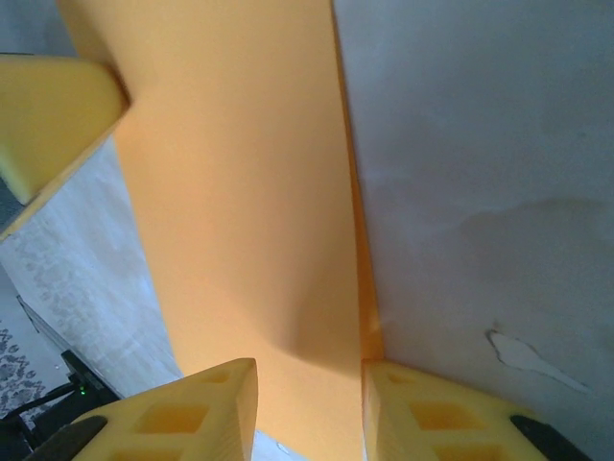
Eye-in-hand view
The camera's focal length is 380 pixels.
### Who's closer to the camera, the spot at pixel (x=2, y=185) or the spot at pixel (x=123, y=141)?
the spot at pixel (x=2, y=185)

### Could you estimate how much farther the paper @ (x=241, y=192) is from the camera than the spot at pixel (x=558, y=181)? [millimetres]
46 mm

### The spot at pixel (x=295, y=378) is it farther from camera than the spot at pixel (x=436, y=234)?
yes

### Report the depth value at the spot at pixel (x=189, y=100). [millimetres]
93 mm

### Find the real distance, not the image one, between the paper @ (x=241, y=192) and the spot at pixel (x=280, y=154). [millimetres]
20 mm

### If I'm looking through this camera, how far away is the spot at pixel (x=280, y=154)? [millimetres]
81 mm

